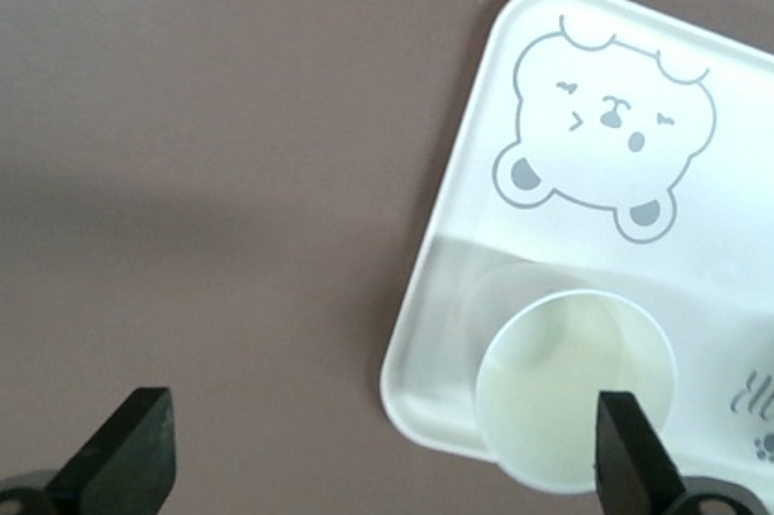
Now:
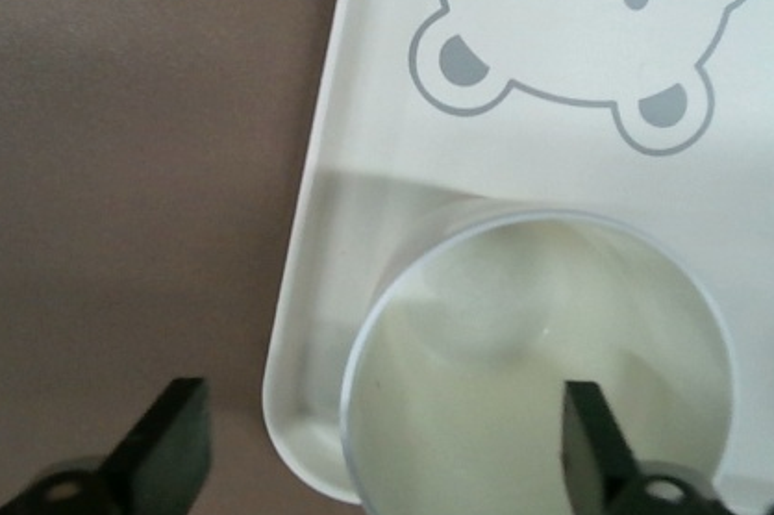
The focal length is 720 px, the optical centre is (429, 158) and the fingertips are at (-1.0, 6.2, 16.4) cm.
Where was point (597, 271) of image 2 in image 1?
[597, 312]
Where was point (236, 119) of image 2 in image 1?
[381, 197]
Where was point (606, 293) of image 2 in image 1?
[601, 327]
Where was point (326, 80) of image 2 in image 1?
[446, 182]
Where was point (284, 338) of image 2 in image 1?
[399, 338]
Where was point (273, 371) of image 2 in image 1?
[390, 358]
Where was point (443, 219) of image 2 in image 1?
[504, 273]
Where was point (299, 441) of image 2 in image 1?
[397, 404]
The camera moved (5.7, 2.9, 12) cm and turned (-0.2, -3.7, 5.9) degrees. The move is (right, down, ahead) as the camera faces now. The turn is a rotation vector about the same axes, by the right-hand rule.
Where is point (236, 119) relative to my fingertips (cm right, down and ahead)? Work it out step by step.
In image 1: (381, 197)
Lens distortion: small
Corrected for the turn = (381, 197) rotated by (0.2, 3.7, -5.9) degrees = (432, 197)
Parallax in x = 432 - 236 = 196 px
Pixels from centre = 432 - 429 = 3 px
Depth = (focal length * move right - pixels from centre * move ahead) / parallax = (720 * 5.7 - 3 * 12) / 196 = (4104 - 36) / 196 = 4068 / 196 = 20.8 cm
Right of the camera = (x - centre x) * depth / focal length = (236 - 429) * 20.8 / 720 = -5.6 cm
Down from the camera = (y - centre y) * depth / focal length = (119 - 158) * 20.8 / 720 = -1.1 cm
From the fingertips = (right, down, depth) - fingertips = (-5.6, -1.1, 20.8) - (-1.0, 6.2, 16.4) = (-4.6, -7.3, 4.4) cm
Between the fingers? no
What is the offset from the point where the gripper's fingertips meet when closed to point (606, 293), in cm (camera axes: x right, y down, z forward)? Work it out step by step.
In image 1: (601, 327)
Lens distortion: small
Corrected for the turn = (601, 327) rotated by (0.2, 3.7, -5.9) degrees = (668, 306)
Parallax in x = 668 - 606 = 62 px
Pixels from centre = 668 - 429 = 239 px
Depth = (focal length * move right - pixels from centre * move ahead) / parallax = (720 * 5.7 - 239 * 12) / 62 = (4104 - 2868) / 62 = 1236 / 62 = 19.9 cm
Right of the camera = (x - centre x) * depth / focal length = (606 - 429) * 19.9 / 720 = 4.9 cm
Down from the camera = (y - centre y) * depth / focal length = (293 - 158) * 19.9 / 720 = 3.7 cm
From the fingertips = (right, down, depth) - fingertips = (4.9, 3.7, 19.9) - (-1.0, 6.2, 16.4) = (5.9, -2.5, 3.5) cm
Between the fingers? no
